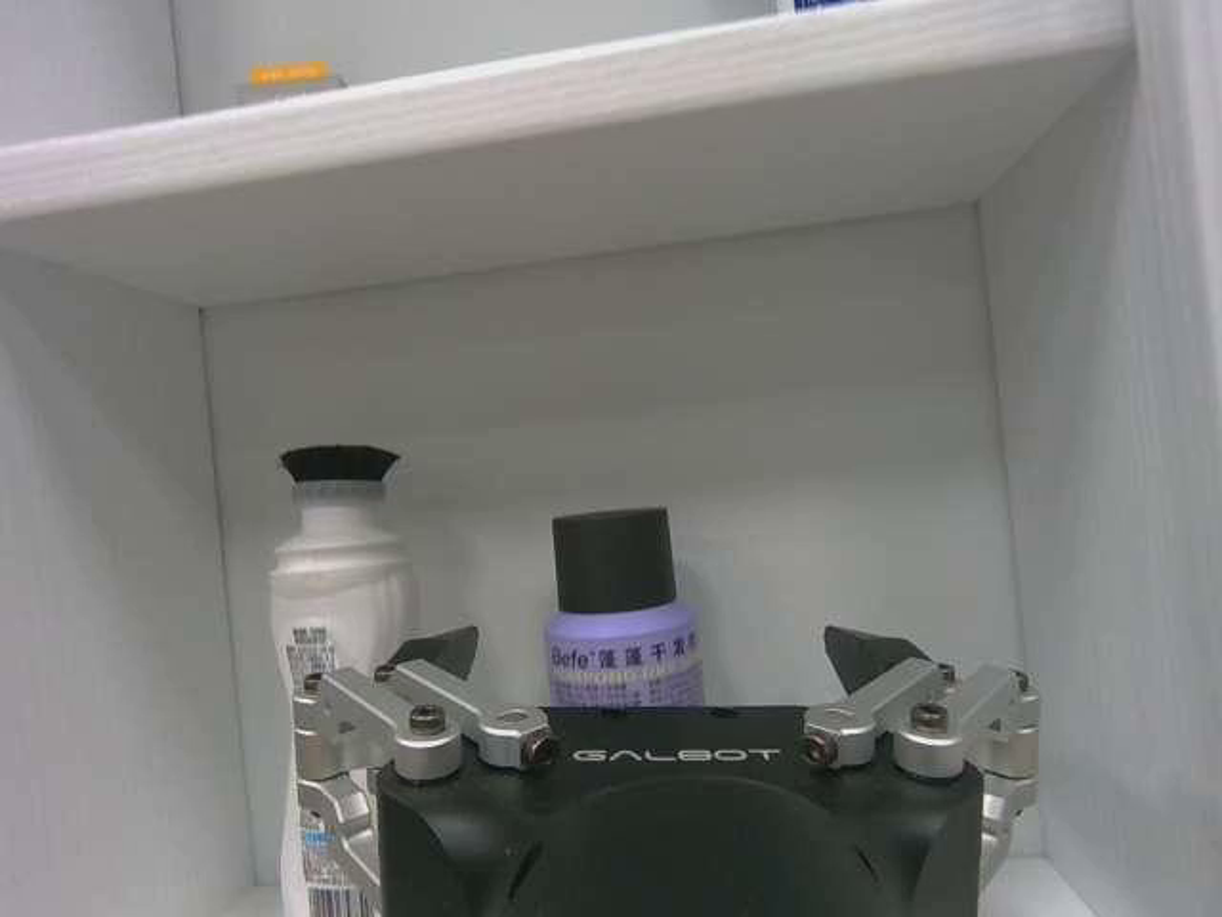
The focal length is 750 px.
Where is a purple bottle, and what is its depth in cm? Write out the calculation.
Pixel: (621, 639)
Edge pixels: (555, 615), (683, 605)
Apparent size = √((683 − 555)² + (615 − 605)²) = 128 px
True size ≈ 3.6 cm
Distance = focal length × true size / apparent size = 750 × 3.6 / 128 = 21.1 cm
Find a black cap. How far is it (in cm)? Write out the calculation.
Pixel: (613, 554)
Edge pixels: (557, 566), (671, 556)
Apparent size = √((671 − 557)² + (566 − 556)²) = 114 px
True size ≈ 3.2 cm
Distance = focal length × true size / apparent size = 750 × 3.2 / 114 = 21.1 cm
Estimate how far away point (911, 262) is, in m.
0.238
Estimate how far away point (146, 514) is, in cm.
23.1
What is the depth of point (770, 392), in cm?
24.5
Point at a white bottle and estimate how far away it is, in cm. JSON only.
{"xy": [346, 612], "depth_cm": 20.4}
